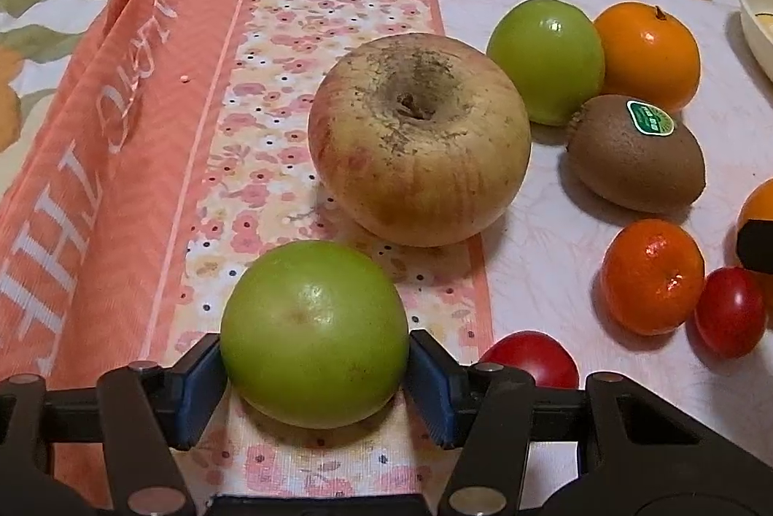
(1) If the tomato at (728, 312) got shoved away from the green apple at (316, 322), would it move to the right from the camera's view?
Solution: Yes
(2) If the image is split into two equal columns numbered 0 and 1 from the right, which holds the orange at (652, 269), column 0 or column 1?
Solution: Column 0
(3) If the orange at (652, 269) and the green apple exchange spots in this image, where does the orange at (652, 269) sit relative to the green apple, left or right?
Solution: Left
